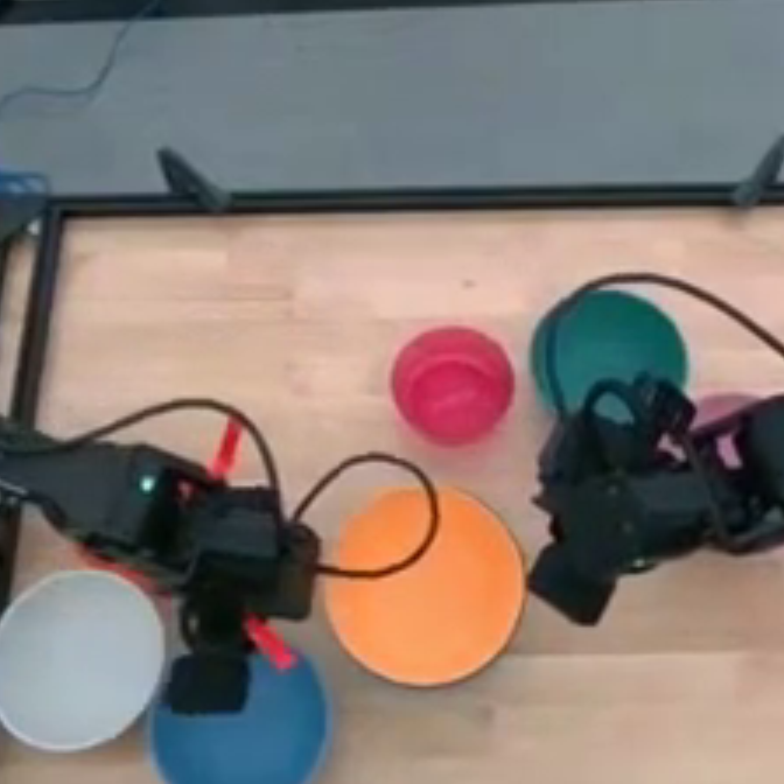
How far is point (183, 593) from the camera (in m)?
0.826
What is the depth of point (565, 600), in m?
0.760
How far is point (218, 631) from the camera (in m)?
0.870
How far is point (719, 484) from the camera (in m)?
0.665
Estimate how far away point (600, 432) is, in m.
0.752
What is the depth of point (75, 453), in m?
0.729
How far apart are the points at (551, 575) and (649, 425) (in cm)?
13.6
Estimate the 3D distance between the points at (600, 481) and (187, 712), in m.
0.393
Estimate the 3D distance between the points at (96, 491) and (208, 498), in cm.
8.2
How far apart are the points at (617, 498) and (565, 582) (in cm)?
12.6
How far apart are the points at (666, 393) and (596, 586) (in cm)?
14.8
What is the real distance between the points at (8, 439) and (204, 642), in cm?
24.6
